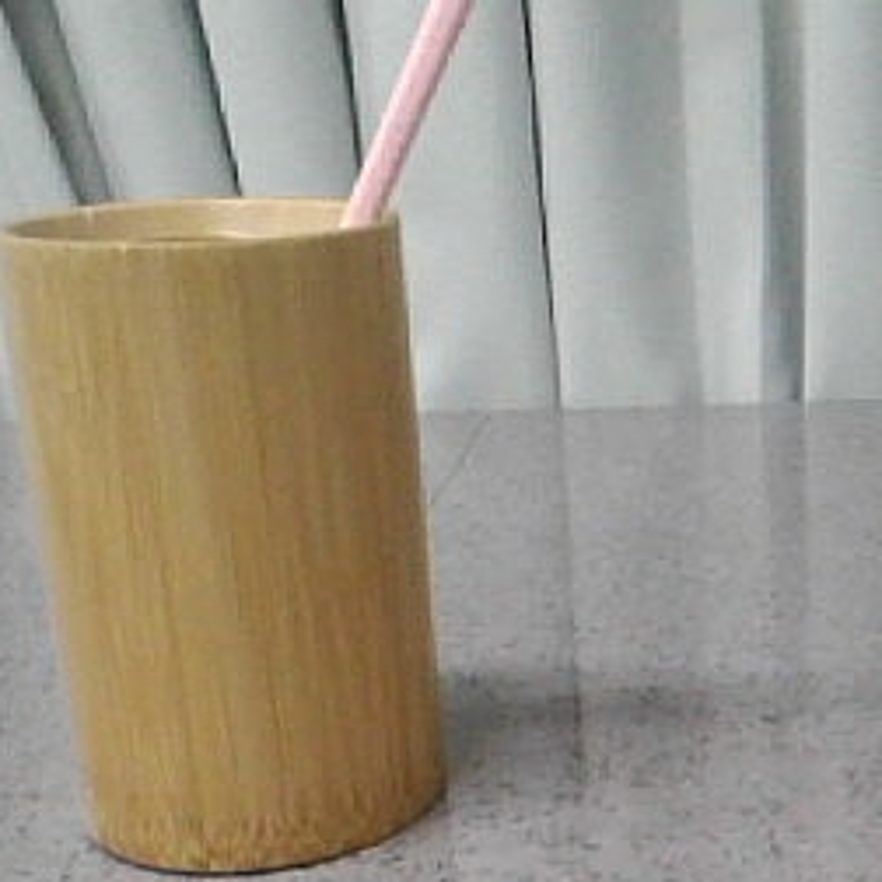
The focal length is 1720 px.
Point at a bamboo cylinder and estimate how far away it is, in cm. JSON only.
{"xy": [229, 537], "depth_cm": 34.0}
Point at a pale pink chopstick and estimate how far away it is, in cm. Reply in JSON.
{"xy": [428, 47], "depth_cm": 34.2}
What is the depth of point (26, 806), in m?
0.404
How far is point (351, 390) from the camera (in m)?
0.345
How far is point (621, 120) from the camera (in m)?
0.725
